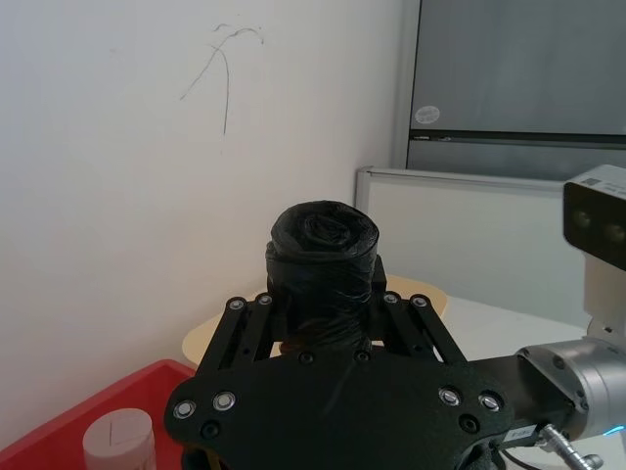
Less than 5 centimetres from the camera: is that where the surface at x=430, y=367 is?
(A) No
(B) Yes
(A) No
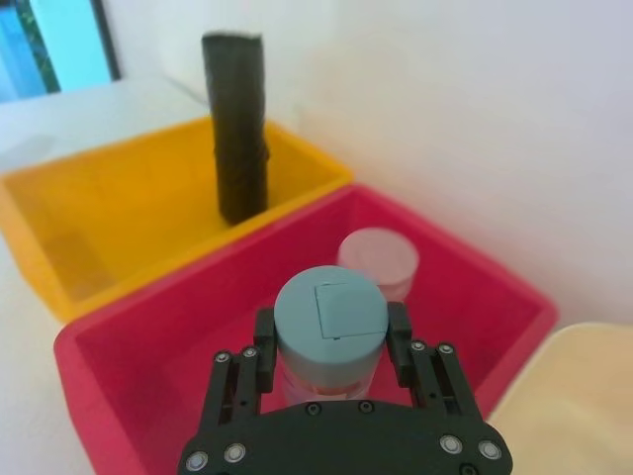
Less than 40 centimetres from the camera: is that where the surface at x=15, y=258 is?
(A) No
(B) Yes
(B) Yes
